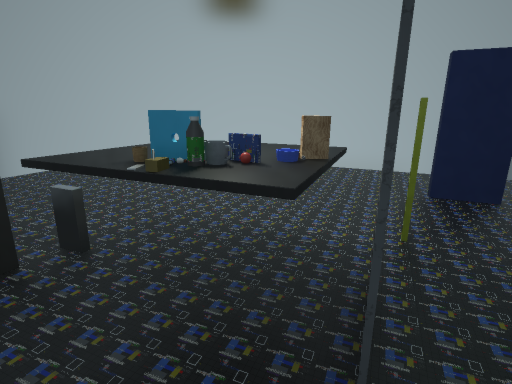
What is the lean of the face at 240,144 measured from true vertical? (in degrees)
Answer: 0 deg
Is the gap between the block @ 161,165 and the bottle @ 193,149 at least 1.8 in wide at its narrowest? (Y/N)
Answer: Y
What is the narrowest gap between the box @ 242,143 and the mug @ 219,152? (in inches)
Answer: 1.8 in
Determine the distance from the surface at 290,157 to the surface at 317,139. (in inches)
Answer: 5.9 in
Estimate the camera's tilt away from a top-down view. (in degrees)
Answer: 75 deg
